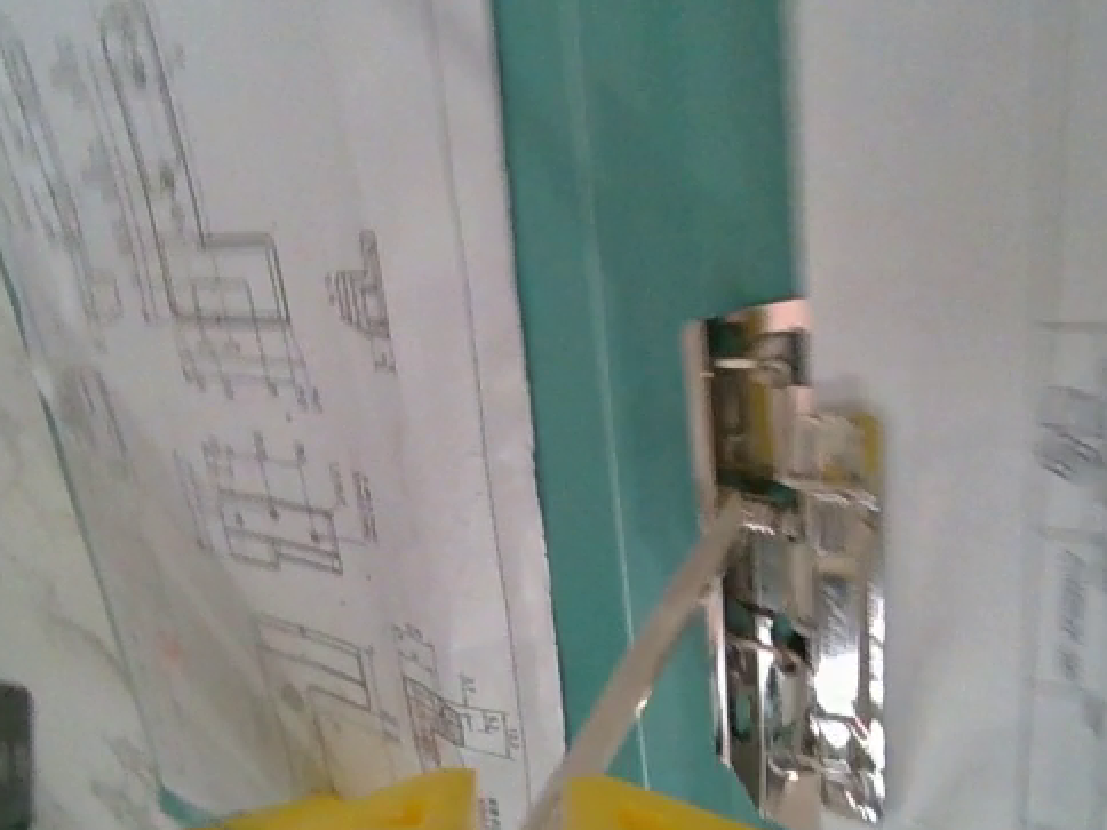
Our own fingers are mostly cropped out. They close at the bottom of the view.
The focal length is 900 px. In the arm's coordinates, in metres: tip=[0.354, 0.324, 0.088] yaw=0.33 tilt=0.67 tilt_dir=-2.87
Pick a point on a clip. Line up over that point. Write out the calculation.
Clip: at (815, 668)
Going straight down, the gripper lands at: (810, 553)
Offset right in the picture ≈ 0.003 m
Offset up in the picture ≈ -0.022 m
Picture right, in the arm's axes = (cos(yaw), sin(yaw)) = (cos(0.33), sin(0.33)) = (0.946, 0.324)
Picture up, in the arm's axes = (-sin(yaw), cos(yaw)) = (-0.324, 0.946)
Move = offset right * picture right + offset up * picture up = 0.003 * (0.946, 0.324) + (-0.022) * (-0.324, 0.946) = (0.010, -0.020) m
New position = tip + move = (0.354, 0.324) + (0.010, -0.020) = (0.364, 0.304) m
Distance to move = sqrt(0.010^2 + (-0.020)^2) = 0.022 m
Already lined up (within 0.02 m)? 0.022 >= 0.02, so no
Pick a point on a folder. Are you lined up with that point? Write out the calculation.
Folder: at (643, 188)
Going straight down, the gripper lands at: (810, 553)
Offset right in the picture ≈ -0.034 m
Offset up in the picture ≈ 0.056 m
Picture right, in the arm's axes = (cos(yaw), sin(yaw)) = (cos(0.33), sin(0.33)) = (0.946, 0.324)
Picture up, in the arm's axes = (-sin(yaw), cos(yaw)) = (-0.324, 0.946)
Move = offset right * picture right + offset up * picture up = -0.034 * (0.946, 0.324) + 0.056 * (-0.324, 0.946) = (-0.050, 0.042) m
New position = tip + move = (0.354, 0.324) + (-0.050, 0.042) = (0.304, 0.366) m
Distance to move = sqrt((-0.050)^2 + 0.042^2) = 0.065 m
Lined up (within 0.02 m)? 0.065 >= 0.02, so no
